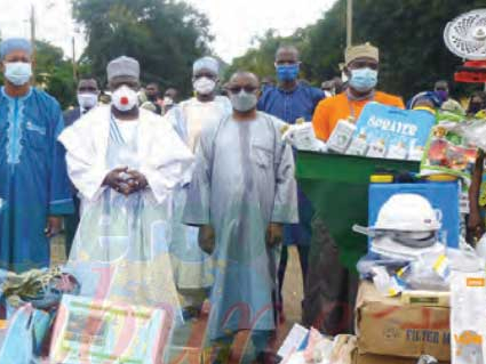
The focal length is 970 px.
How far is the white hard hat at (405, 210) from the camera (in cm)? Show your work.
Opposite edges: (377, 213), (440, 216)
Physical size ≈ 29.1 cm
Apparent size = √((440 - 377)² + (216 - 213)²) = 63 px
Distance = focal length · physical size / apparent size = 970 · 29.1 / 63 = 448.0 cm
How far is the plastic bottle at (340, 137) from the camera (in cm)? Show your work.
Opposite edges: (348, 120), (332, 152)
Physical size ≈ 20.8 cm
Apparent size = √((348 - 332)² + (152 - 120)²) = 36 px
Distance = focal length · physical size / apparent size = 970 · 20.8 / 36 = 560.4 cm
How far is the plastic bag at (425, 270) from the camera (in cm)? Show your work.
Opposite edges: (404, 273), (450, 272)
Physical size ≈ 19.8 cm
Apparent size = √((450 - 404)² + (273 - 272)²) = 46 px
Distance = focal length · physical size / apparent size = 970 · 19.8 / 46 = 417.5 cm
